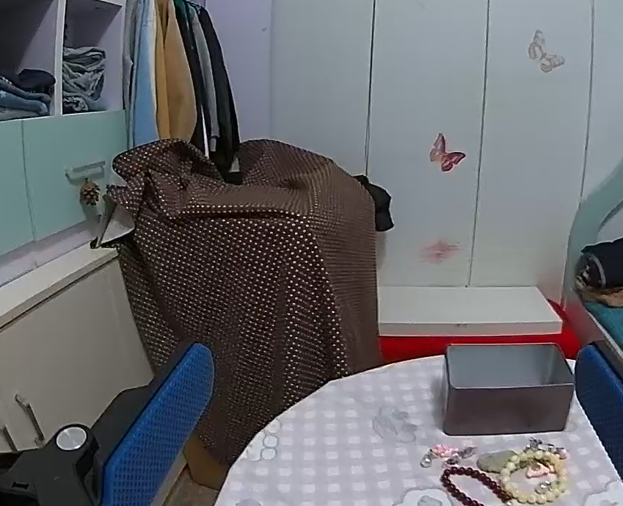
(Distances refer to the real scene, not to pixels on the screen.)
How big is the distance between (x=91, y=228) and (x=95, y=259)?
0.390 ft

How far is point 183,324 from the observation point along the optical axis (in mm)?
999

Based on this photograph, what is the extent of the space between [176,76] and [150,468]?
3.913 feet

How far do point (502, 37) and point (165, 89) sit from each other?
3.578 ft

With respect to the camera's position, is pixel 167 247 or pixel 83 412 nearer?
pixel 83 412

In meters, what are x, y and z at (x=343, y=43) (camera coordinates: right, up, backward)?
(0.089, 0.707, -1.416)

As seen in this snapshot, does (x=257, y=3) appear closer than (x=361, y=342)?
No

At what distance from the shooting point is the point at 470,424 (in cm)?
44.1

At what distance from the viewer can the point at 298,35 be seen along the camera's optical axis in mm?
1433

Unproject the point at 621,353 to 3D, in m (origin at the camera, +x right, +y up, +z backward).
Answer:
(0.845, -0.303, -1.022)

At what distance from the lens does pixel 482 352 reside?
50.6 cm

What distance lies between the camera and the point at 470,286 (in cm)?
159.1

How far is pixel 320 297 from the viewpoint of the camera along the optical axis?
2.872 feet

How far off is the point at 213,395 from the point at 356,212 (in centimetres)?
56.4

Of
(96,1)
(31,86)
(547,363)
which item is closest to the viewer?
(547,363)

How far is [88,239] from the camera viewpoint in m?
0.946

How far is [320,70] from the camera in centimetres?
145.9

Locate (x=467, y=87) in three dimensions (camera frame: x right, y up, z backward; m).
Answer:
(0.513, 0.557, -1.383)

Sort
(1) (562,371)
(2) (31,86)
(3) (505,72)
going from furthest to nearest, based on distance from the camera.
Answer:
(3) (505,72) > (2) (31,86) > (1) (562,371)

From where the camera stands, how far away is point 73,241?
0.904m

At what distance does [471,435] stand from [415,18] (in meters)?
1.347

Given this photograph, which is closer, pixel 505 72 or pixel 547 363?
pixel 547 363

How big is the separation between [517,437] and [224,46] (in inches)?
56.66
